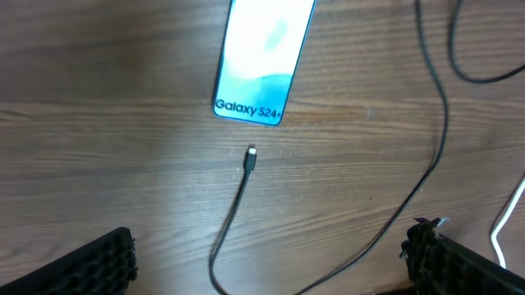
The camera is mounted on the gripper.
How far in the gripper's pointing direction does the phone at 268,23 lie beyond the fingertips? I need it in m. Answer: The phone at 268,23 is 0.201m ahead.
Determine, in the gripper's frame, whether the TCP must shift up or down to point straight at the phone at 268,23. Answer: You'd move up.
